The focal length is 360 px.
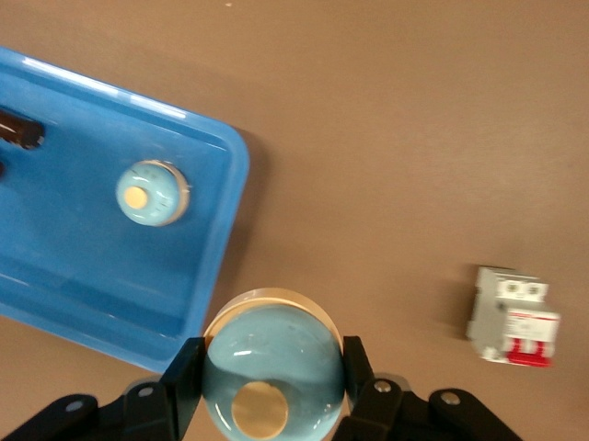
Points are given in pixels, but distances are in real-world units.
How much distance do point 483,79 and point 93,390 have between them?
53.2 cm

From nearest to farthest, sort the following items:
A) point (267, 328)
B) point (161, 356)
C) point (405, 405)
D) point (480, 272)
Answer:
1. point (405, 405)
2. point (267, 328)
3. point (480, 272)
4. point (161, 356)

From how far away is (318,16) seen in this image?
1.035 ft

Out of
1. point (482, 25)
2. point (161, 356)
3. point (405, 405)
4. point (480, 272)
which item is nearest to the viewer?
point (405, 405)

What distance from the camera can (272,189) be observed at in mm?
349

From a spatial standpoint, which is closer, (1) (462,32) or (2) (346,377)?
(2) (346,377)

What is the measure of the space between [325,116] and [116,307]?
302mm

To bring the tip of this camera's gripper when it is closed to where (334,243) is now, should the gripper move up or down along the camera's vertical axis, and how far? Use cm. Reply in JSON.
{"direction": "up", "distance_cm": 3.8}

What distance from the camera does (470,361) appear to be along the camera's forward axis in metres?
0.359

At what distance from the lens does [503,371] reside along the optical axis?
357mm

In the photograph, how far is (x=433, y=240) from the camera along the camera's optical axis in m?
0.341

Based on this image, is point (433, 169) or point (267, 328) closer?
point (267, 328)

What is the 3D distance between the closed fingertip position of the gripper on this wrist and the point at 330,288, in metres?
0.203

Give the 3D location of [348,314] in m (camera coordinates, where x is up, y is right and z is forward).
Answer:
(-0.095, 0.053, 0.364)

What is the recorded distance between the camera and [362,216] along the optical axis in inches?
13.54

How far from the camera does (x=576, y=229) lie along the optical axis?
1.064 ft

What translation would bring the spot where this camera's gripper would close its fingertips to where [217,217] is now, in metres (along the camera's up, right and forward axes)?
(0.064, -0.062, 0.166)

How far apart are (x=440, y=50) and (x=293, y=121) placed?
143mm

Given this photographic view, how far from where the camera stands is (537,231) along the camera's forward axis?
12.93 inches

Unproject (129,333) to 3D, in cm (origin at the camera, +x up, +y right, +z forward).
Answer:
(-12.0, -18.1, 38.2)

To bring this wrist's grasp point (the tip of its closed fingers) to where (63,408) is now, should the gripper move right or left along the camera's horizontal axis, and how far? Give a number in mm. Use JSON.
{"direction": "left", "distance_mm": 56}

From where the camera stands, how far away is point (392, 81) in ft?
1.045

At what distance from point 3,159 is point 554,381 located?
0.609 m

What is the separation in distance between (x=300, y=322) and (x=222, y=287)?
0.823 ft

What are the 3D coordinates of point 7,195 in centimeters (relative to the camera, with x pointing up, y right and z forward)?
(2.9, -30.9, 37.8)

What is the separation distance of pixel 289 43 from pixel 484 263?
27.6 centimetres
